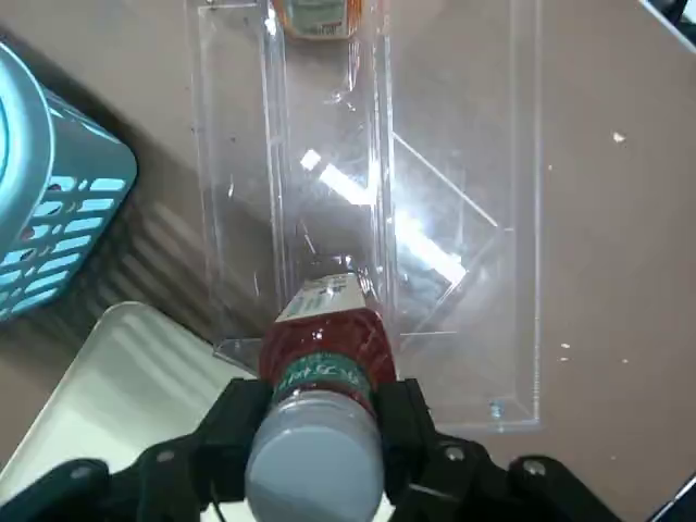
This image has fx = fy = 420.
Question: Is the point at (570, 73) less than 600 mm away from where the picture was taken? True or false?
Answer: true

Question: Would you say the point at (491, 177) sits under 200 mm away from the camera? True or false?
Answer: false

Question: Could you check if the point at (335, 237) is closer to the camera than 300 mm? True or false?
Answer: false

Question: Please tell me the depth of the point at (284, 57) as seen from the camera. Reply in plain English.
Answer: The camera is 369 mm from the point at (284, 57).

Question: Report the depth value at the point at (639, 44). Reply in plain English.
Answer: 371 mm.

